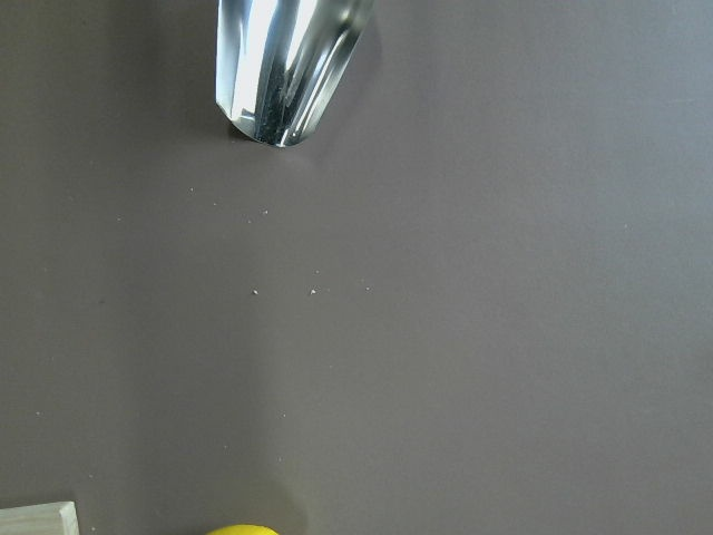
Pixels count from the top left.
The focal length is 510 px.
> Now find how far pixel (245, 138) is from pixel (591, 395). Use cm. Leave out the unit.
29.8
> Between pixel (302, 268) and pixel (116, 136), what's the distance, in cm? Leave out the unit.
15.8
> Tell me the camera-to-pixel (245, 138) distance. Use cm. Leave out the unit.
35.7
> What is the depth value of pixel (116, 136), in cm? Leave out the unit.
35.7
